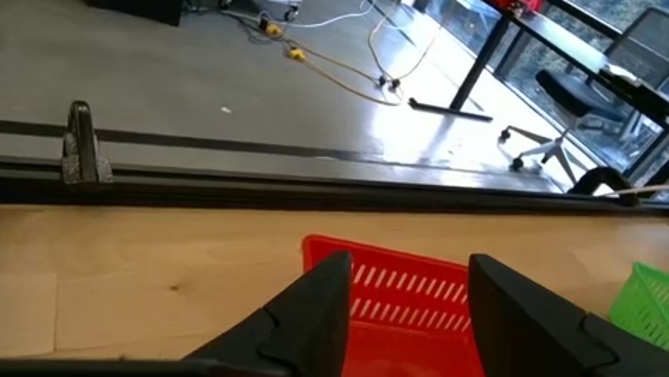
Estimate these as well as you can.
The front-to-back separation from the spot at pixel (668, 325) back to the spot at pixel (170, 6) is 2.18 metres.
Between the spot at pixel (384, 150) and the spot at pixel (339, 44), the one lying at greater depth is the spot at pixel (339, 44).
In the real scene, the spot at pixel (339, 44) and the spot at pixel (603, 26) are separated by 2.03 metres, point to point.
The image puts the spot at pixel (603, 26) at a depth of 3.35 metres.
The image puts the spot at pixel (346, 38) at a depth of 3.51 metres.
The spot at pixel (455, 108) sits 3.16 metres from the camera.
